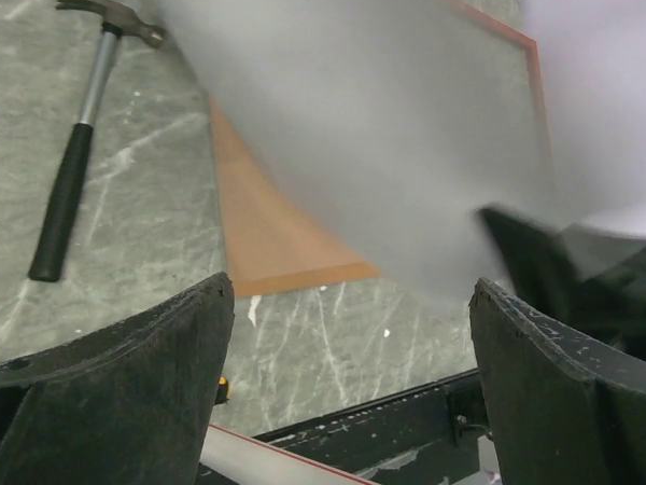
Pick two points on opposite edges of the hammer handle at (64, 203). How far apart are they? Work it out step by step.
Actual span ≈ 12.8 cm
Edges: (42, 280), (87, 124)
Span in pixels = √((87 − 42)² + (280 − 124)²) = 162 px
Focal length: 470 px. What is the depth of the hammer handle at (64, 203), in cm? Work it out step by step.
Depth = focal length × actual span / span in pixels = 470 × 12.8 / 162 = 37.1 cm
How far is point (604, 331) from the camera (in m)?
0.243
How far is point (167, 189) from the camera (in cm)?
42.1
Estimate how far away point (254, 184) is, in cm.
47.7
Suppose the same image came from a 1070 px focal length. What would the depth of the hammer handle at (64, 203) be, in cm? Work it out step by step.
Depth = focal length × actual span / span in pixels = 1070 × 12.8 / 162 = 84.5 cm
